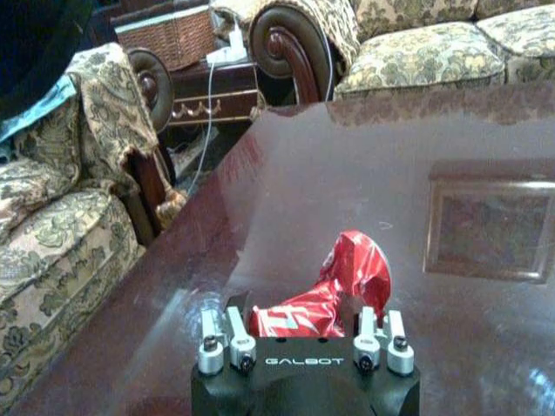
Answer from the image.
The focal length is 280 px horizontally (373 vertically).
* **the surface at (432, 304) depth value:** 23.2 centimeters
* **the surface at (497, 53) z distance from camera:** 90.1 centimeters
* **point-to-point distance the surface at (497, 53)–the surface at (152, 316):** 112.9 centimeters
